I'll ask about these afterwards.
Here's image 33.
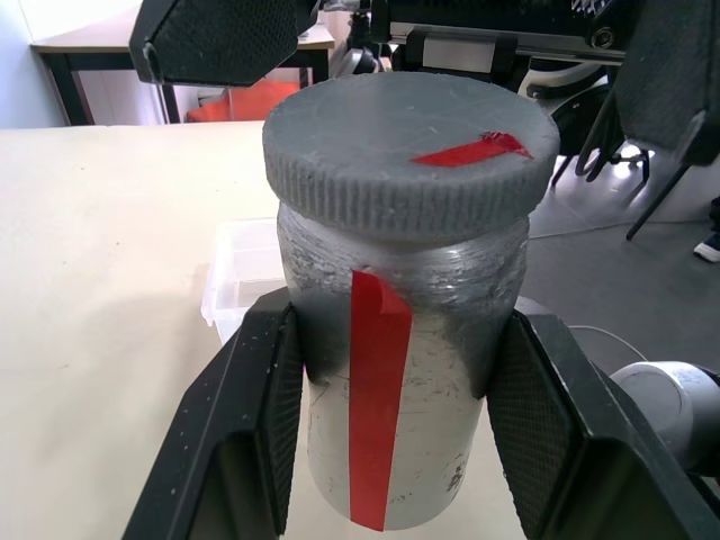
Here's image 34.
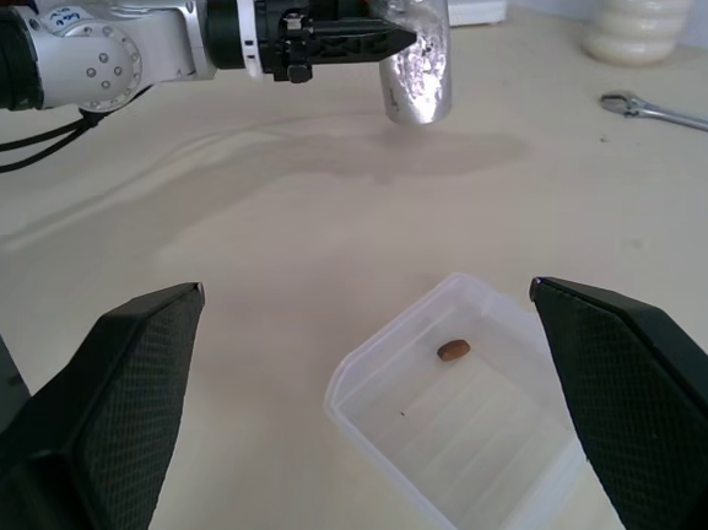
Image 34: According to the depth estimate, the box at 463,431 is 25.7 centimetres from the camera.
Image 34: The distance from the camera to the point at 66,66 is 27.0 centimetres.
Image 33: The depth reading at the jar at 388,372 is 7.4 centimetres.
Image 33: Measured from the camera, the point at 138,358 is 28.5 centimetres away.
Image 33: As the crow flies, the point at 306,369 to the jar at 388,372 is 2.2 centimetres.
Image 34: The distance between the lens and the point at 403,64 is 33.8 centimetres.
